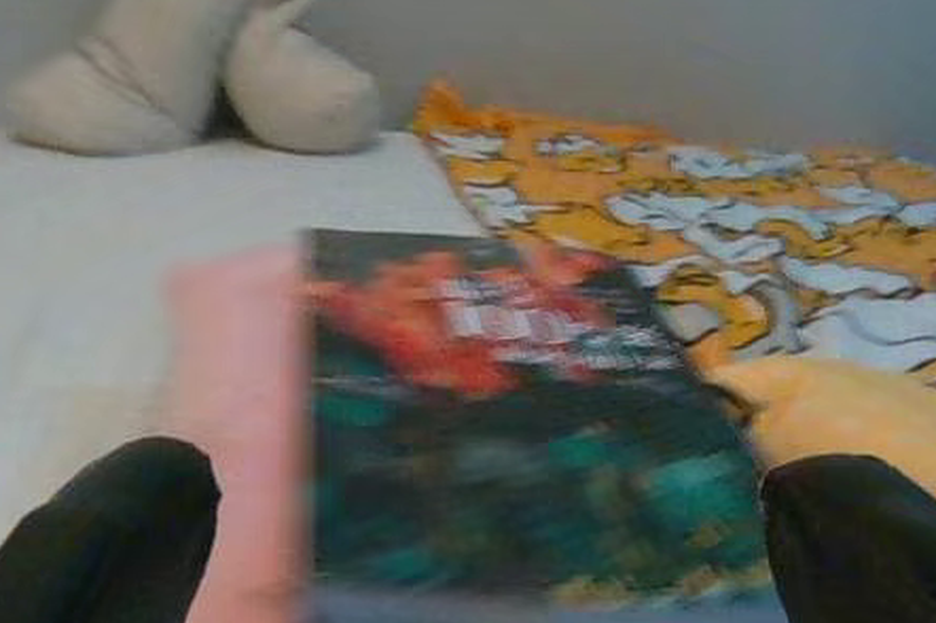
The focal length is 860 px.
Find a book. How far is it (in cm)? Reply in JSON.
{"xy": [528, 471], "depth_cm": 24.1}
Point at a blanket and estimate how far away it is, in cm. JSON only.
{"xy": [790, 261], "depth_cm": 78.7}
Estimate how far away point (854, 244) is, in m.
0.850
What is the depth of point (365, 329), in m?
0.294
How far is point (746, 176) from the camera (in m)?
1.079
